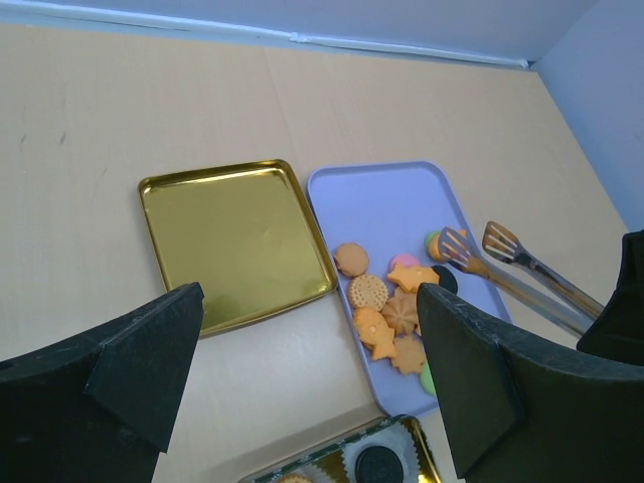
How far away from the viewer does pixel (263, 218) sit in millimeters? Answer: 445 mm
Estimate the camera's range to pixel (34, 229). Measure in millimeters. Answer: 358 mm
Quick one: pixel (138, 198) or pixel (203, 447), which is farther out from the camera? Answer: pixel (138, 198)
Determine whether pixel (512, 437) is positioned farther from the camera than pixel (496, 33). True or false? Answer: false
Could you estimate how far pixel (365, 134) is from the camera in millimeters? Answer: 557 mm
